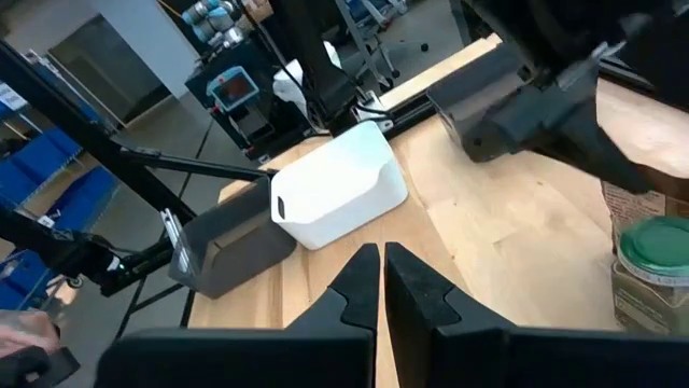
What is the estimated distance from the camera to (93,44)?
4478mm

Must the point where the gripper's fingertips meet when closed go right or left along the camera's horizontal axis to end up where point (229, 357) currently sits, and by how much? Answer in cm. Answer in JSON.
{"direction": "left", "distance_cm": 2.2}

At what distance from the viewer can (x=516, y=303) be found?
0.330 meters

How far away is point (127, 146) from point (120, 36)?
5133 millimetres

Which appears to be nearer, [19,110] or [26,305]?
[26,305]

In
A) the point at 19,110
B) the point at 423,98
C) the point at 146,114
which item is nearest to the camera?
the point at 423,98

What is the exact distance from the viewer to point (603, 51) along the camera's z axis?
0.649ft

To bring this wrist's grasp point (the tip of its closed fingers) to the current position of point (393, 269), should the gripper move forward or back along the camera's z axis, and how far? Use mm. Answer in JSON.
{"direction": "back", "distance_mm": 23}

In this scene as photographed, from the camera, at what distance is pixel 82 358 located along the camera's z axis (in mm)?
2239

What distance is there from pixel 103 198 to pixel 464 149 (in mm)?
4344

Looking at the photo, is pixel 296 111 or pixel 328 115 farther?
pixel 296 111

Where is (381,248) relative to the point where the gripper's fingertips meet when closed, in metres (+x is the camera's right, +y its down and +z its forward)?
(0.037, 0.050, 0.354)

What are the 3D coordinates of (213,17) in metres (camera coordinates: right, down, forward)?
(-0.885, -1.197, 2.323)

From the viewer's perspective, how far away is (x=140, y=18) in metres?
4.428

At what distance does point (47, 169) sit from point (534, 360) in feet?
14.402

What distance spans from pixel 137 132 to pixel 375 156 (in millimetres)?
5875

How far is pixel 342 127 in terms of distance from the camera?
633mm

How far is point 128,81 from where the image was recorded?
477.0 centimetres

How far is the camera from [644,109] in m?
0.410

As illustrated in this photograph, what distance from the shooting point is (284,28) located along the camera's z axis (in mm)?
476

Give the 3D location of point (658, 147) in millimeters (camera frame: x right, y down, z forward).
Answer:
(333, -53, 368)

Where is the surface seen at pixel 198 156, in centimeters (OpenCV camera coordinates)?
(-159.2, -43.0, 377.0)

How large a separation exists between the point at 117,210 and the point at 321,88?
4.228 meters

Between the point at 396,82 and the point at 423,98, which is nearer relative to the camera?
the point at 423,98

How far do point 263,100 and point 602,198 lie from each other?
2.478 meters

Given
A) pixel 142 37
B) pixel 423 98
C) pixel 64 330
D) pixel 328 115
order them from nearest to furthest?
pixel 328 115
pixel 423 98
pixel 64 330
pixel 142 37

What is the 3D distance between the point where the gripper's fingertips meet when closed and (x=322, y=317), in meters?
0.050
